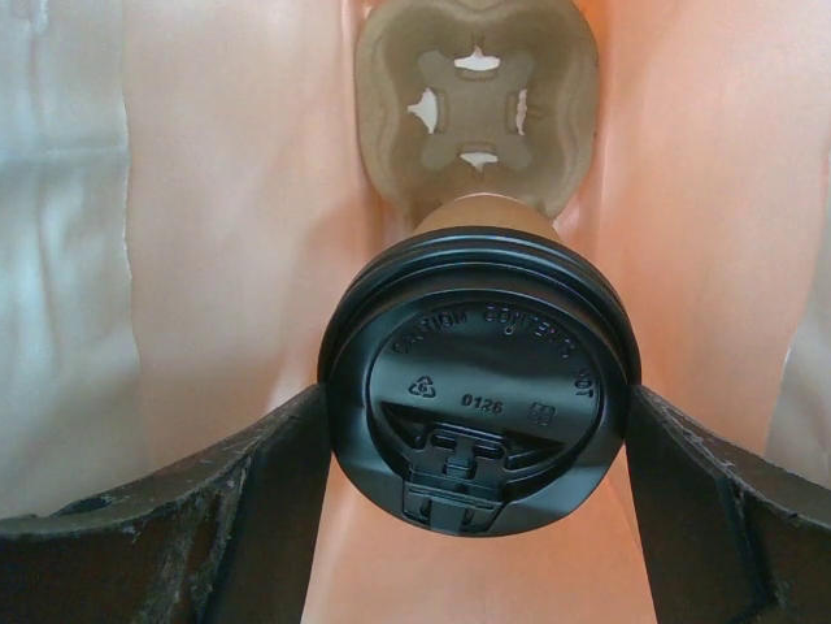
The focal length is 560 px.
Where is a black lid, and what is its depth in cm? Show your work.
Position in the image: (478, 351)
Endpoints: (325, 341), (625, 418)
Span in the image = √((625 - 325)² + (418 - 341)²) = 310 px
Real span ≈ 7.6 cm
Distance from the camera = focal length · real span / span in the image = 560 · 7.6 / 310 = 13.7 cm
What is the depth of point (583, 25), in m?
0.235
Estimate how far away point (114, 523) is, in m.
0.060
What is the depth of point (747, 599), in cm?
7.6
